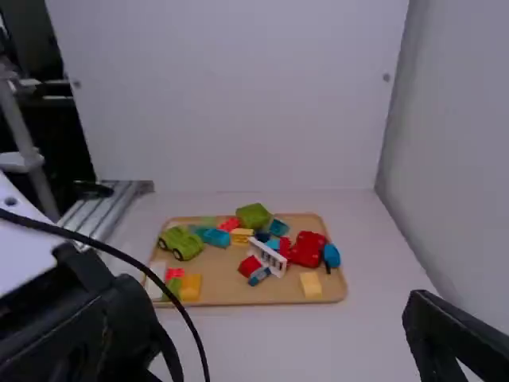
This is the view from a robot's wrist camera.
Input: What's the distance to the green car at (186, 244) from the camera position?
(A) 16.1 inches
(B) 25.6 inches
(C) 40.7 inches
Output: B
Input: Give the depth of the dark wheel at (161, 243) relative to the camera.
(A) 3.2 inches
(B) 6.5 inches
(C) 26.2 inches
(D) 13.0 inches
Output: C
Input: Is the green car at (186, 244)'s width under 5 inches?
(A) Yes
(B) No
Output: A
